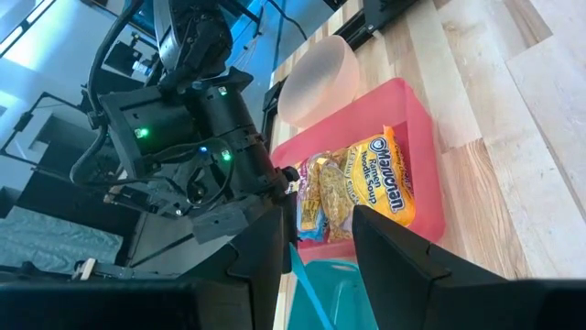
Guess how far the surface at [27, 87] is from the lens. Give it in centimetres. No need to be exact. 348 centimetres
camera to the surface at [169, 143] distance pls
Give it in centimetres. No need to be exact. 27 centimetres
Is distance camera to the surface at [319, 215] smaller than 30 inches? yes
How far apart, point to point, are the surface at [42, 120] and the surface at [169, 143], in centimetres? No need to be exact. 440 centimetres
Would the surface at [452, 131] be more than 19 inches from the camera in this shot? no
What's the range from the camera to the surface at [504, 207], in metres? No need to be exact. 0.26 metres
